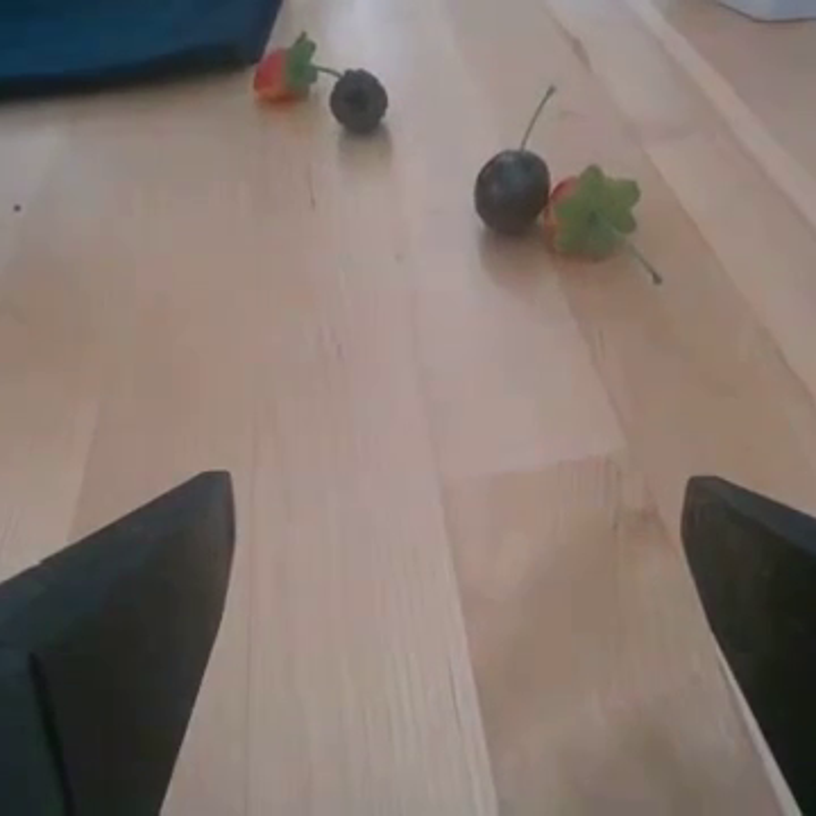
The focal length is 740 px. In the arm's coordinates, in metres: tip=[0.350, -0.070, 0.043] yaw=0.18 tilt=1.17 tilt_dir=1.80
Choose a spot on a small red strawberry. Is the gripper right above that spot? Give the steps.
Small red strawberry: at (286, 71)
Spot straight below the gripper: (476, 692)
Error right in the picture ≈ -0.057 m
Error up in the picture ≈ 0.267 m
Picture right, in the arm's axes = (cos(yaw), sin(yaw)) = (cos(0.18), sin(0.18)) = (0.984, 0.179)
Picture up, in the arm's axes = (-sin(yaw), cos(yaw)) = (-0.179, 0.984)
Move = error right × picture right + error up × picture up = -0.057 × (0.984, 0.179) + 0.267 × (-0.179, 0.984) = (-0.104, 0.253) m
New position = tip + move = (0.350, -0.070) + (-0.104, 0.253) = (0.246, 0.183) m
Length of the move = √((-0.104)² + 0.253²) = 0.274 m
Lined up (within 0.02 m)? 0.274 ≥ 0.02, so no
